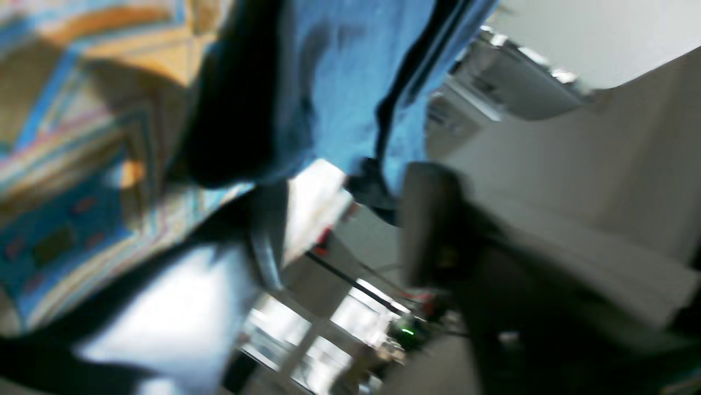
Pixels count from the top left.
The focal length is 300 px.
<question>Where along the depth axis is the spot at (659, 269), counting from the camera (cm)? No need to be exact.</question>
<answer>Approximately 262cm.</answer>
<question>how far behind the spot at (541, 87), depth-wise, is the spot at (529, 209) (cm)? No need to be exact.</question>
<answer>Approximately 128cm.</answer>
<question>the spot at (617, 261) further than 100cm from cam</question>
<answer>Yes.</answer>
<question>What is the depth value of the spot at (633, 188) (cm)? No need to be exact.</question>
<answer>Its depth is about 262cm.</answer>
<question>Estimate how far from the lens the spot at (534, 205) is. Use cm. No need to be exact.</question>
<answer>259cm.</answer>
